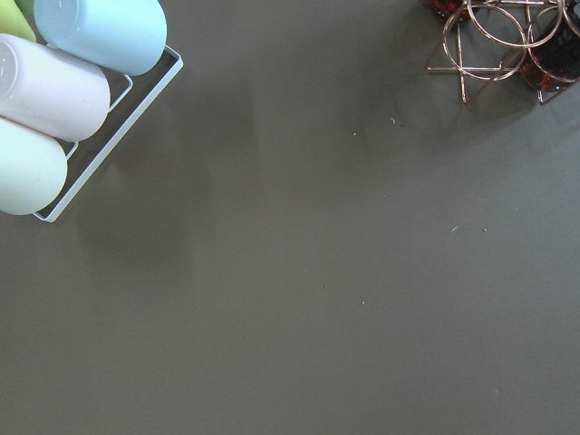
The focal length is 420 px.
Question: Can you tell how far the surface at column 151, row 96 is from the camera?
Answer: 18 in

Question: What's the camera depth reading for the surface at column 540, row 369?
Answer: 17 in

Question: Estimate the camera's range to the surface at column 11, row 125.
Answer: 13 in

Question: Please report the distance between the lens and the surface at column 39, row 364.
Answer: 16 in

